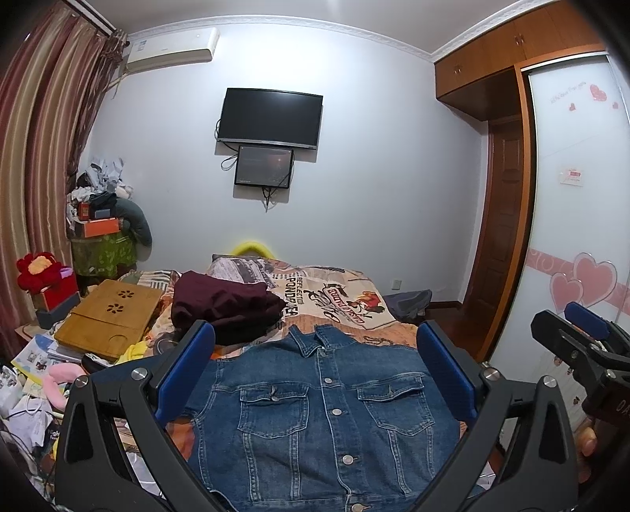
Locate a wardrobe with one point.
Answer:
[570,197]

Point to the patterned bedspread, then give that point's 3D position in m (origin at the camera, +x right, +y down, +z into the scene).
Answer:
(338,299), at (0.095, 0.188, 0.980)

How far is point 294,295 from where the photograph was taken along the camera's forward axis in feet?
3.104

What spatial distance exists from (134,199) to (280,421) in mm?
1995

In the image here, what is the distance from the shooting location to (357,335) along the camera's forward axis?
722 millimetres

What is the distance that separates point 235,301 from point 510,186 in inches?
92.88

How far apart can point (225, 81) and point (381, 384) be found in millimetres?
2071

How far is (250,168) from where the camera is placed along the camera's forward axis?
1.588 metres

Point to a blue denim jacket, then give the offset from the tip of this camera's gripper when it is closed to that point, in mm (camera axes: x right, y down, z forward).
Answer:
(326,410), offset (20, 232, 221)

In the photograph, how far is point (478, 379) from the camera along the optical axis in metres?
0.063

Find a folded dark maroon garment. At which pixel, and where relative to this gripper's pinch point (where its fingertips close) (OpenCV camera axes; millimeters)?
(225, 307), offset (-215, 93, 407)

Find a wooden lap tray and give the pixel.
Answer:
(110, 315)

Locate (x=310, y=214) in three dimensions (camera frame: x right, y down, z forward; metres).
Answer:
(-0.040, -0.305, 1.823)

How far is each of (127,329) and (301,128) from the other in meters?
1.610

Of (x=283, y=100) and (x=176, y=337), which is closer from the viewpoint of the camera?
(x=176, y=337)

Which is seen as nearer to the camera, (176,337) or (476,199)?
(176,337)

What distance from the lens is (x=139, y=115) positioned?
1.356 m

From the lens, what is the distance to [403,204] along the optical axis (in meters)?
1.929

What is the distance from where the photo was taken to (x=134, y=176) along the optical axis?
1.485 m

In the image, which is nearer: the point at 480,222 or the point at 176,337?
the point at 176,337

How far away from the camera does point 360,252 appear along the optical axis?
1.976m

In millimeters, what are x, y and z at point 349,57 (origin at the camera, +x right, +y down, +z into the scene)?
(284, -1656, 1526)
